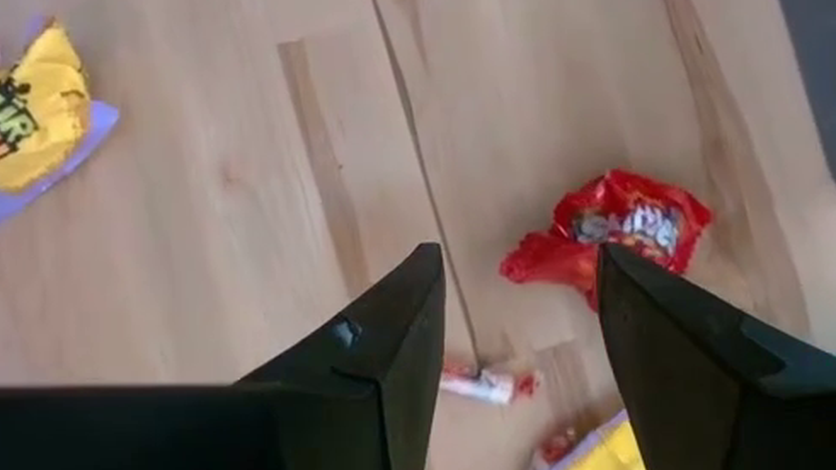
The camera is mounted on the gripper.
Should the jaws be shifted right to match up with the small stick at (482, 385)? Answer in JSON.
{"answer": false}
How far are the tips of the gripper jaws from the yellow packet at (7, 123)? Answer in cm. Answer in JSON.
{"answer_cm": 20.6}
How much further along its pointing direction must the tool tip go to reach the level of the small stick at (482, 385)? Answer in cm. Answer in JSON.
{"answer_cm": 9.0}
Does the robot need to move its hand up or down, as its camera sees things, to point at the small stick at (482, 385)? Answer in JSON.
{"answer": "down"}
